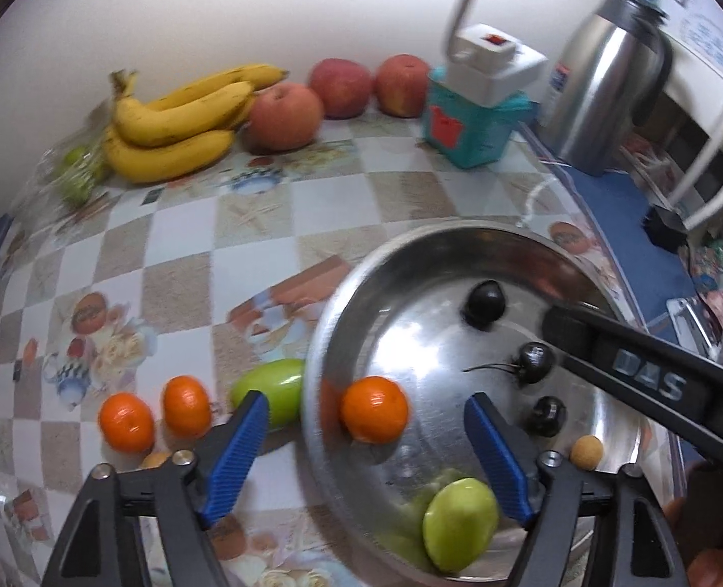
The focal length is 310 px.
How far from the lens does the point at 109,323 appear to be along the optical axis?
19.1 cm

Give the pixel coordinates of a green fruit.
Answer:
(273, 397)

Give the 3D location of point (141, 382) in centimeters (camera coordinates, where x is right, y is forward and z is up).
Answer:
(-15.6, 17.3, -6.1)

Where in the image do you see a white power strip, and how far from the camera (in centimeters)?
[494,75], 17.3 centimeters

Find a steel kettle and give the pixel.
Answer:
(607, 80)

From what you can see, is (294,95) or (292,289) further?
(294,95)

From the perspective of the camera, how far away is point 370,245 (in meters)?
0.228

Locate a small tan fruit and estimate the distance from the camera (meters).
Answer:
(585, 451), 0.144 meters

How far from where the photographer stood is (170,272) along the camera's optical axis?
21.1 centimetres

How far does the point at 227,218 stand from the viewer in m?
0.236

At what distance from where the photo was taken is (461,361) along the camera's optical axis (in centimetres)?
19.1

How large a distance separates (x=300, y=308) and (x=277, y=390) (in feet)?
0.223

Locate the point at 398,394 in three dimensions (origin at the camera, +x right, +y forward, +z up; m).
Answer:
(0.019, 0.154, -0.052)

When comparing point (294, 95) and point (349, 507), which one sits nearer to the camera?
point (349, 507)

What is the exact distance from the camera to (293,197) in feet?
0.814

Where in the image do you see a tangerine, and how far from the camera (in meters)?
(374, 416), 0.146 meters

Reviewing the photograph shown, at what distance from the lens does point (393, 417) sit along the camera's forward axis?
0.147m

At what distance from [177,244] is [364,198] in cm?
16.1

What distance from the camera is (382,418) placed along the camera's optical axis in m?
0.146

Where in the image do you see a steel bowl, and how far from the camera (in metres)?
(460, 253), 0.208 metres

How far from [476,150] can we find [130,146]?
356 mm

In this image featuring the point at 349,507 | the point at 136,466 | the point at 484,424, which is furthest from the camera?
the point at 136,466

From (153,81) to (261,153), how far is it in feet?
0.698
